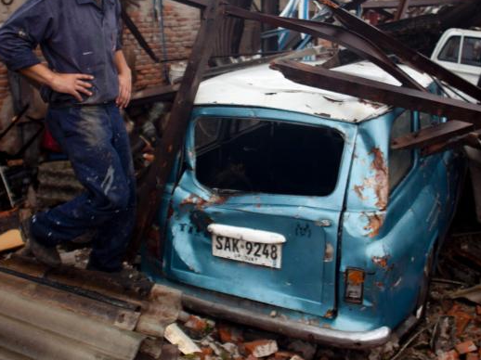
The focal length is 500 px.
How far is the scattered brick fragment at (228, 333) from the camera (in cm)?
302.0
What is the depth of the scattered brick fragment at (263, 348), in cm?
285.4
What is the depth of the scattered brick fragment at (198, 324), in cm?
304.5
